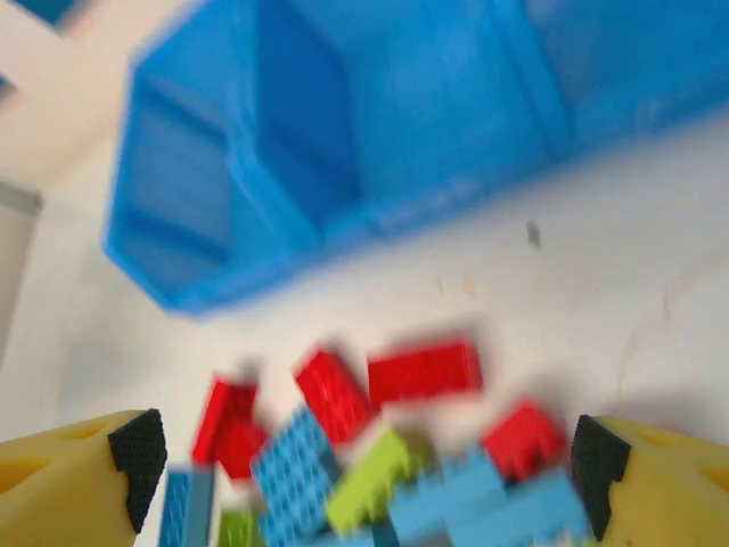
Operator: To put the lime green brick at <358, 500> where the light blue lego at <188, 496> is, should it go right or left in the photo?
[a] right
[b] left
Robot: b
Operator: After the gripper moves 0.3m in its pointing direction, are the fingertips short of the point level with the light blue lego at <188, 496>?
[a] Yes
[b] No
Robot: b
